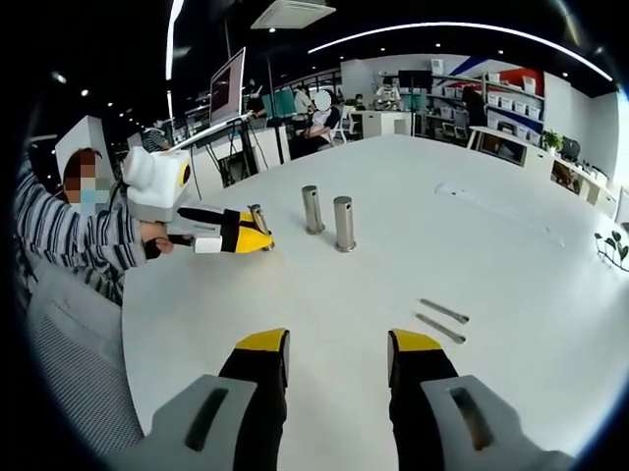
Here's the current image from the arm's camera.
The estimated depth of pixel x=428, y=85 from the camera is 2542 mm.
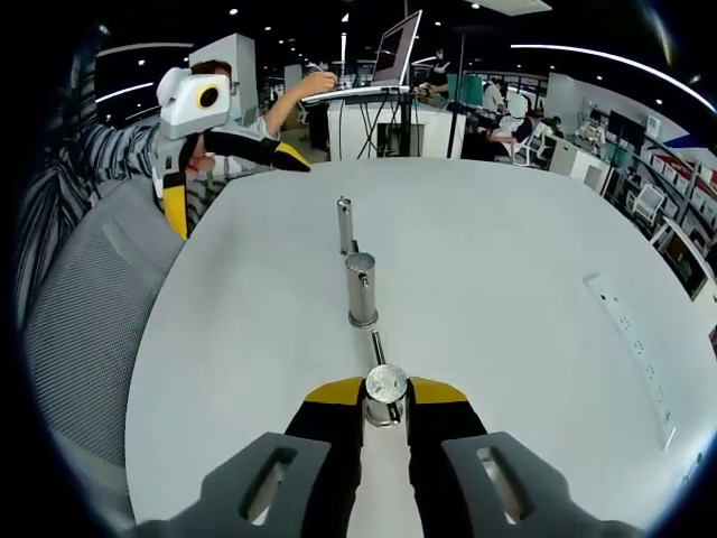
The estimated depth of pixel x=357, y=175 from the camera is 430 mm.
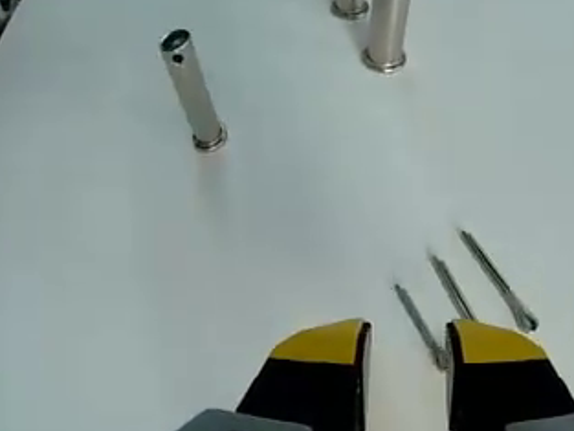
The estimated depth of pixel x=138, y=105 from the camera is 212 mm.
